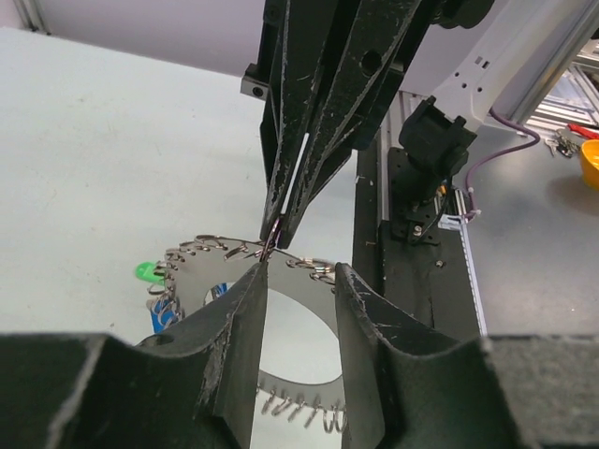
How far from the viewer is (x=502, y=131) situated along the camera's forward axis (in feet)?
2.421

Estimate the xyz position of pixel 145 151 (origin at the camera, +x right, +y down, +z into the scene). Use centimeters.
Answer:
(-23.4, -11.4, 54.1)

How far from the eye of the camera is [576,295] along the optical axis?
0.497 meters

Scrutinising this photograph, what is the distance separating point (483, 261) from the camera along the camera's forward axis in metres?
0.508

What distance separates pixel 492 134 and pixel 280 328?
59.9 centimetres

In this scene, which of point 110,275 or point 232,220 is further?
point 232,220

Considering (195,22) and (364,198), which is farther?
(195,22)

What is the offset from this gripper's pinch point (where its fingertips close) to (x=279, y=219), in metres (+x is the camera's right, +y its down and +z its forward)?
(-0.008, -0.021, 0.003)

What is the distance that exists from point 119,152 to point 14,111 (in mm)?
184

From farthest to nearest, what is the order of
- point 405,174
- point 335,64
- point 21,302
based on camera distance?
point 405,174, point 21,302, point 335,64

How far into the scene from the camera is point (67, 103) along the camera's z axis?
0.582 m

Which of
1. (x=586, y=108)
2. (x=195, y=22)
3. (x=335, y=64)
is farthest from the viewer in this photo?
(x=586, y=108)

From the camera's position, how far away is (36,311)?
370 mm

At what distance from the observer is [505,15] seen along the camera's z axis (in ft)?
1.292

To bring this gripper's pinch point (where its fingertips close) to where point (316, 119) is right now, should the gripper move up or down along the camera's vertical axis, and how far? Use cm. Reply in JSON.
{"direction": "up", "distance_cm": 6.2}

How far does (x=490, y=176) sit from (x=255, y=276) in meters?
0.625

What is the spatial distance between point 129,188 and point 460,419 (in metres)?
0.520

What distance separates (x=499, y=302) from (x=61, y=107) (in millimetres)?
705

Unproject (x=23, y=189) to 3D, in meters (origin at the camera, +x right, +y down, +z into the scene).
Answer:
(-0.356, -0.049, 0.462)

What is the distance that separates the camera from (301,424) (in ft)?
1.131

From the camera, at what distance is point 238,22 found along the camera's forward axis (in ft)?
2.305

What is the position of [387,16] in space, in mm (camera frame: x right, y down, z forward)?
(32, -79, 136)

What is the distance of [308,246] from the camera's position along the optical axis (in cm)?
48.0

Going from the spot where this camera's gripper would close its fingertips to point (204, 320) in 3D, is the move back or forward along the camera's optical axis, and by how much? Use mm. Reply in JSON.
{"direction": "back", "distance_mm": 61}

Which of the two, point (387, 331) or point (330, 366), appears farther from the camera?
point (330, 366)

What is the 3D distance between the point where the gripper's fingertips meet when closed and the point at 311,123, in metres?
0.061

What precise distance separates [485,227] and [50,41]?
33.12 inches
